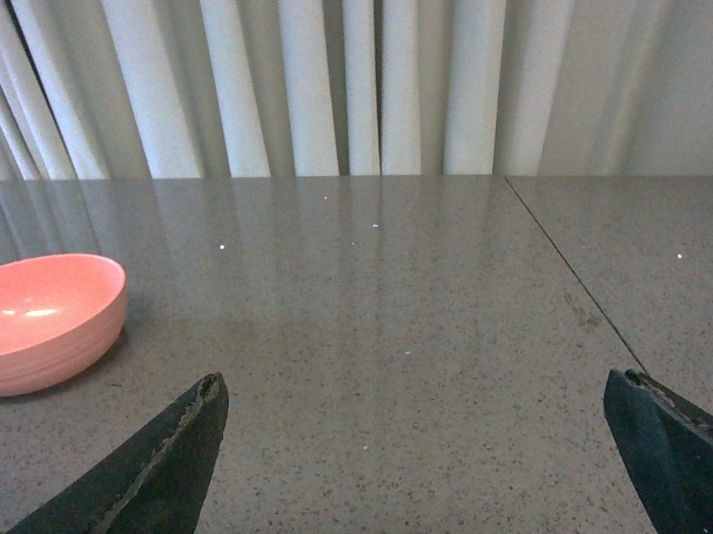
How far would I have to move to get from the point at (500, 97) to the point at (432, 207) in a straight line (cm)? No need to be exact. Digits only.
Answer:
22
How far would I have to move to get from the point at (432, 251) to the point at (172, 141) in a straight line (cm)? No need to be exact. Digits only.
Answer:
44
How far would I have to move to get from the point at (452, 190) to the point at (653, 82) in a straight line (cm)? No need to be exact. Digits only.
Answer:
34
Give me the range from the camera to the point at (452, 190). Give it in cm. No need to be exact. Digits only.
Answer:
64
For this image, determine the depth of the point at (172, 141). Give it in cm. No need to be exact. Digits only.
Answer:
70
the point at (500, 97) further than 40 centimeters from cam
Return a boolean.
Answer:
true
